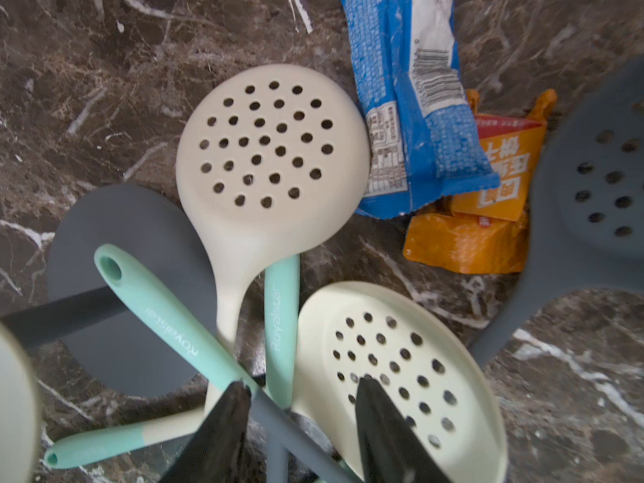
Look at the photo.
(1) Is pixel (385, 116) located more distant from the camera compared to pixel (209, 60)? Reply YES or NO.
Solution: NO.
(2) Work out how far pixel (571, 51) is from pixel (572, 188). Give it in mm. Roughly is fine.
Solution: roughly 62 mm
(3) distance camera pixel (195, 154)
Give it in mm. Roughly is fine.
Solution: It's about 129 mm away.
